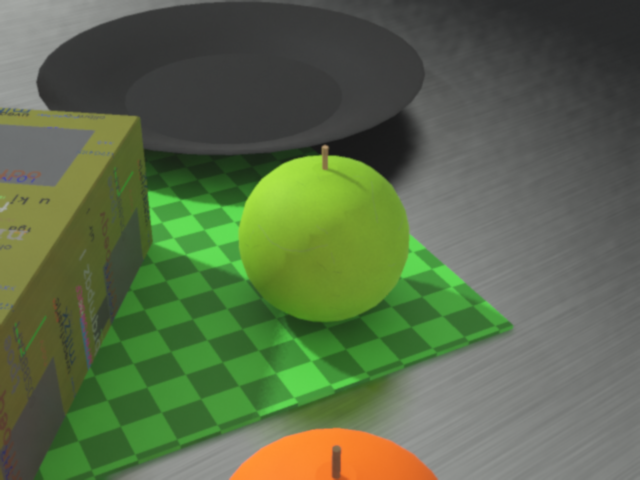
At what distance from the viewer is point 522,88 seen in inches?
25.49

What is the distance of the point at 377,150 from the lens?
570mm

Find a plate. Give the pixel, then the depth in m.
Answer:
[235, 76], 0.645 m

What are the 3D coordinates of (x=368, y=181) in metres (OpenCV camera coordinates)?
(0.020, -0.024, 0.402)

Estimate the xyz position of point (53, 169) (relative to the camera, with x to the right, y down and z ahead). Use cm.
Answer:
(-11.1, -2.9, 39.8)

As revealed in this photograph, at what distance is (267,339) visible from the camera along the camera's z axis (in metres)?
0.417

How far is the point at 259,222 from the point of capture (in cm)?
39.7

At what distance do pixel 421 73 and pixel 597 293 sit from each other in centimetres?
20.9

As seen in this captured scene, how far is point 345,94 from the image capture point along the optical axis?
2.036ft

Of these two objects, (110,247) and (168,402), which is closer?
(168,402)

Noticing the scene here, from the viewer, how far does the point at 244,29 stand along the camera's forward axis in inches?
27.35

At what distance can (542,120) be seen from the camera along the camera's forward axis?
606mm

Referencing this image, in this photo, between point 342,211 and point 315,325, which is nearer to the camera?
point 342,211

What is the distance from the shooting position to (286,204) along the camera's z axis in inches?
15.40

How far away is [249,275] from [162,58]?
0.983 ft

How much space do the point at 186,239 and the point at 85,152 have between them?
88 mm

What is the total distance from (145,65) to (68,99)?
0.290 feet
